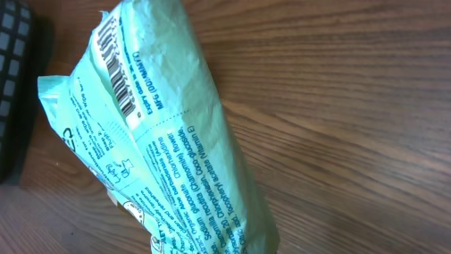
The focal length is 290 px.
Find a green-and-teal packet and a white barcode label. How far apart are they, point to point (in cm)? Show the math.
Green-and-teal packet: at (135, 111), depth ≈ 6.8 cm
White barcode label: at (107, 41), depth ≈ 7.0 cm
Offset in the image plane ≈ 1.9 cm
Depth offset = 7.0 − 6.8 = 0.2 cm
Straight-line distance = √(offset in the image plane² + depth offset²) = √(1.9² + 0.2²) = 1.9 cm
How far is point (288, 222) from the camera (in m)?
0.279
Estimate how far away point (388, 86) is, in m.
0.250
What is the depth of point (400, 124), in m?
0.242
